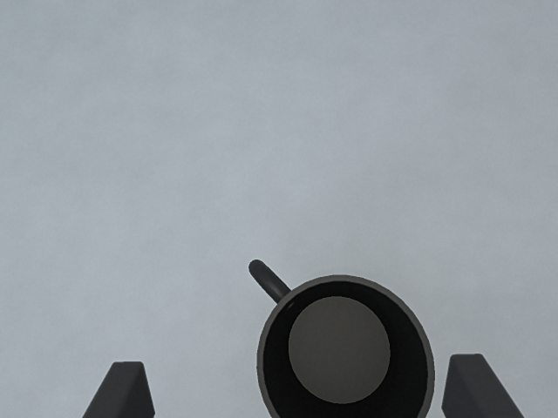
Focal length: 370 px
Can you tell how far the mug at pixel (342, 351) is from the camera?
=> The depth is 273 millimeters.
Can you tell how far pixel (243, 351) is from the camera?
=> The depth is 286 millimeters.
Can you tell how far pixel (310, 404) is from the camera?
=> The depth is 234 millimeters.
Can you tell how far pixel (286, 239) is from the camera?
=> The depth is 308 millimeters.
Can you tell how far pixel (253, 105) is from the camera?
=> The depth is 351 millimeters.
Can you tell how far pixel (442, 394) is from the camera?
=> The depth is 259 millimeters.
